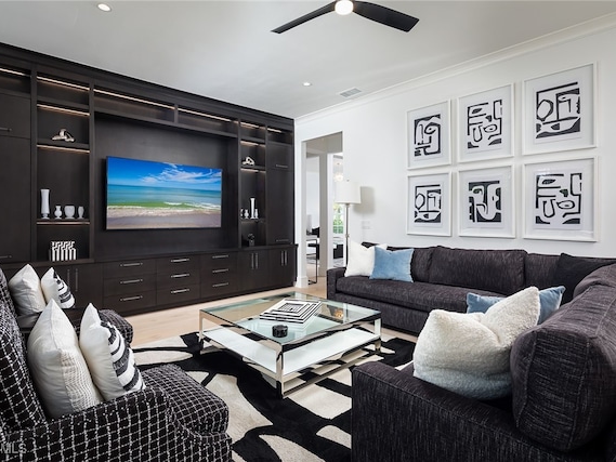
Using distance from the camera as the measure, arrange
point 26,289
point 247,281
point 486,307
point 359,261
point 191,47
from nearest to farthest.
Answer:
point 486,307
point 26,289
point 191,47
point 359,261
point 247,281

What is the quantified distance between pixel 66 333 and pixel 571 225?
3974 millimetres

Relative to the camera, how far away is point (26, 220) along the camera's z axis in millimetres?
3631

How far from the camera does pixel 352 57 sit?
3867mm

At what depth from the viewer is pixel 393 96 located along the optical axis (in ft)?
15.9

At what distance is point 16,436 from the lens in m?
0.95

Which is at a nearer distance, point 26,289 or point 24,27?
point 26,289

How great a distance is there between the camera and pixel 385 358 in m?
3.00

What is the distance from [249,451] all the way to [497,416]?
1217mm

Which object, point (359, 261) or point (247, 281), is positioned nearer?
point (359, 261)

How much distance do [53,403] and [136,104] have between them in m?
4.49

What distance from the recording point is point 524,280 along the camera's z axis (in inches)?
135

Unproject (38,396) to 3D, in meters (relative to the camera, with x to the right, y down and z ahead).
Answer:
(-0.81, 0.50, 1.08)

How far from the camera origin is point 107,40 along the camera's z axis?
3411 millimetres

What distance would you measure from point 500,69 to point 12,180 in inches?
201

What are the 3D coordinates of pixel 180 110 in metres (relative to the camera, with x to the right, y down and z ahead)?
(-1.78, -1.67, 5.03)

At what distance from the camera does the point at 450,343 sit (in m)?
1.24

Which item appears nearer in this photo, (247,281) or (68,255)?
(68,255)

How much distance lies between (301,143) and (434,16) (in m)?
3.35

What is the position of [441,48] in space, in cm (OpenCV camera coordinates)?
(133, -183, 369)

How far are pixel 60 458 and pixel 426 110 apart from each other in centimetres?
460

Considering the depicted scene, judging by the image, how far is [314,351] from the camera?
107 inches

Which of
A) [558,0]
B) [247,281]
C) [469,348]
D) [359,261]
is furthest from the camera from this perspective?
[247,281]
